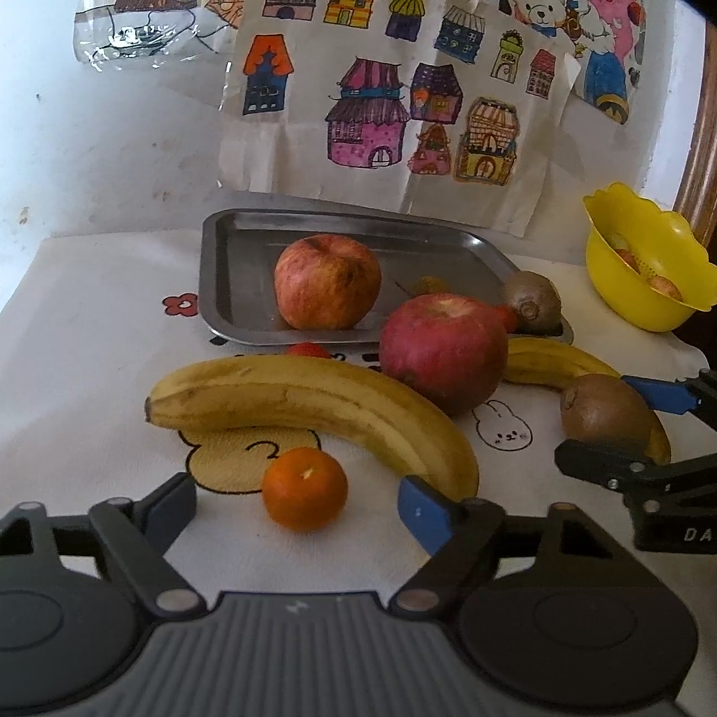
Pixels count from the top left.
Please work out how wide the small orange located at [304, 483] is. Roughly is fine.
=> 33mm
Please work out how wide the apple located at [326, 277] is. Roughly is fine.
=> 65mm
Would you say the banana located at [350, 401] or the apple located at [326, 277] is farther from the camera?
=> the apple
